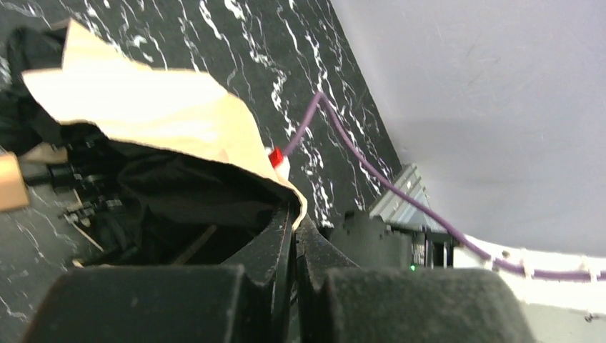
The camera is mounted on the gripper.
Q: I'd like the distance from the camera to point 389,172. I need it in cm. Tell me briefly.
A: Point 389,172 appears at a camera distance of 66.1 cm.
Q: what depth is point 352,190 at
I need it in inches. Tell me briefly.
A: Point 352,190 appears at a camera distance of 22.7 in.
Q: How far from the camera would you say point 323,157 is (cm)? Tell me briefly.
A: Point 323,157 sits 53.7 cm from the camera.
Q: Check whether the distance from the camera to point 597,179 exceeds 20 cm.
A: yes
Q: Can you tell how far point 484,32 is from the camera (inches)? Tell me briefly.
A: The z-distance from the camera to point 484,32 is 19.7 in.
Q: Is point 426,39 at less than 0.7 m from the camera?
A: yes
